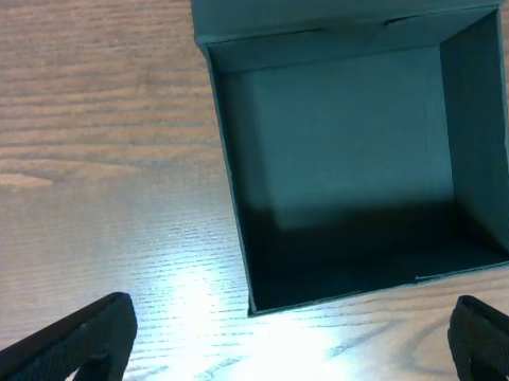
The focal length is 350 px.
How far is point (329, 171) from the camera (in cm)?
30.5
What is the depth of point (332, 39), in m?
0.24
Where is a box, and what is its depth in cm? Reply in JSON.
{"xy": [358, 83], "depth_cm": 29.7}
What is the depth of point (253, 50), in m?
0.24
